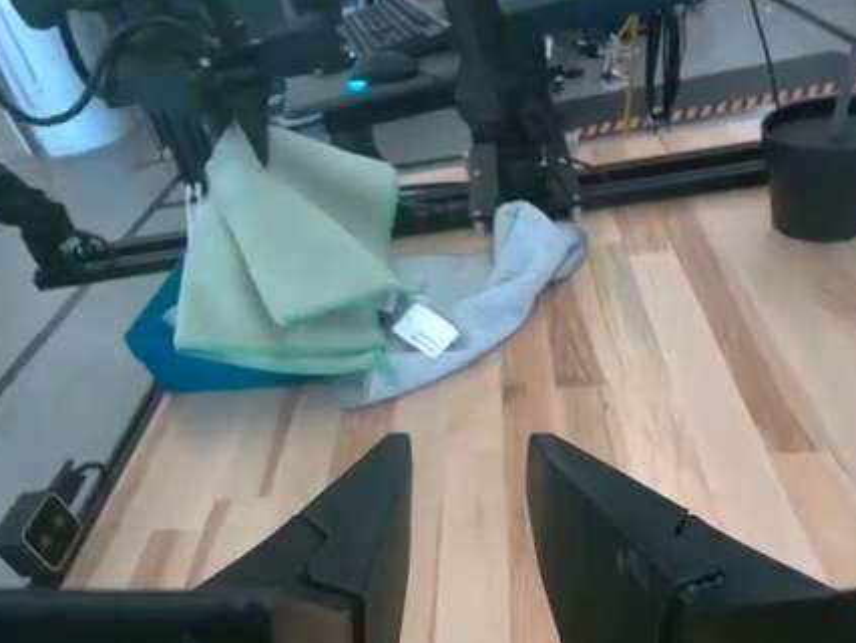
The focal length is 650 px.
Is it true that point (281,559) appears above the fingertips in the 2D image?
no
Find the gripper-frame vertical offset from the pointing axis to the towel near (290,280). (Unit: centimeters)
7.6 centimeters down
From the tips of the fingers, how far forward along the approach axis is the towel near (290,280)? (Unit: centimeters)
roughly 40.2 centimeters
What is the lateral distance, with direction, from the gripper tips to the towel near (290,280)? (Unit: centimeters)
10.2 centimeters left
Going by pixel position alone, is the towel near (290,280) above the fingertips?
yes
